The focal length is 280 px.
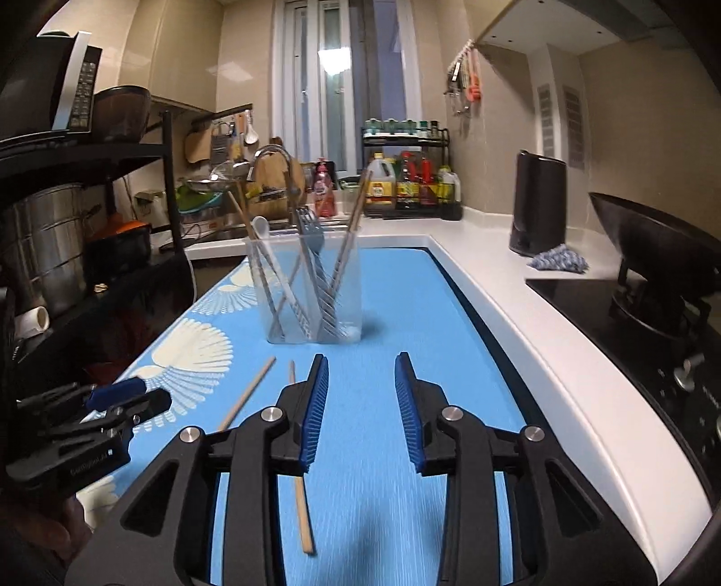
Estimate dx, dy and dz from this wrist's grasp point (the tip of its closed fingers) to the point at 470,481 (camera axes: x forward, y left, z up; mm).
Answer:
(-79, -24, -7)

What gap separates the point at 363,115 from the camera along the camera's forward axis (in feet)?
4.00

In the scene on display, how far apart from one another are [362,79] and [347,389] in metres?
1.50

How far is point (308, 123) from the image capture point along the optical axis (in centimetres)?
125.1

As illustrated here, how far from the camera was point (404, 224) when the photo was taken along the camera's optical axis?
98.1 centimetres

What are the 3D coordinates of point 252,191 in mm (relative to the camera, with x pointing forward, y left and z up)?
(1065, 463, 446)

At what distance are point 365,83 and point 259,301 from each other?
1372 millimetres

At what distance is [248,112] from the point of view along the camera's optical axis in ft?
3.65

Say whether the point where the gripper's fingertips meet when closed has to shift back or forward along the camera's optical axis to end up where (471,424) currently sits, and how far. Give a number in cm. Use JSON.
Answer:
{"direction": "back", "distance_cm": 6.1}

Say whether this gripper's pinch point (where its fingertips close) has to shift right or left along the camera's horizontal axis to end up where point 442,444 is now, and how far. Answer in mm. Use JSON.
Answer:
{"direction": "right", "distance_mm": 22}

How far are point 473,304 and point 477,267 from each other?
0.10 meters

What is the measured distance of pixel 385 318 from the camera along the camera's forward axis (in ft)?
1.43

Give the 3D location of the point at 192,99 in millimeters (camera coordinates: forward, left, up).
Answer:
(878, 798, 930)

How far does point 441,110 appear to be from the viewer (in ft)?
3.61

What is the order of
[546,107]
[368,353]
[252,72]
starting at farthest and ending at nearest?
[252,72], [546,107], [368,353]

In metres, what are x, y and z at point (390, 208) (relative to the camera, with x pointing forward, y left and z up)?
(1.136, -0.130, 0.372)

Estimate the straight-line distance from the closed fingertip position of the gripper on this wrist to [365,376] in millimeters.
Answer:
194

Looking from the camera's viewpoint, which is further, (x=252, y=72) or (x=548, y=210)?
(x=252, y=72)

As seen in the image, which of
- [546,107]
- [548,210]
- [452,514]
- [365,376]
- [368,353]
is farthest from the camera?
[546,107]

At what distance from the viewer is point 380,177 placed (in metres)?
1.10

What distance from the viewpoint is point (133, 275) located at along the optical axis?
60.1 cm

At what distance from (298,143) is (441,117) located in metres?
0.77

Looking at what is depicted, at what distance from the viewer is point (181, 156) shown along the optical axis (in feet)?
3.79

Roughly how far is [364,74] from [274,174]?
0.74 m

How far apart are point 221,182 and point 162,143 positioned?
448 millimetres

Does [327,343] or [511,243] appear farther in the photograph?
[511,243]

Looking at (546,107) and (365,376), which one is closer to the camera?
(365,376)
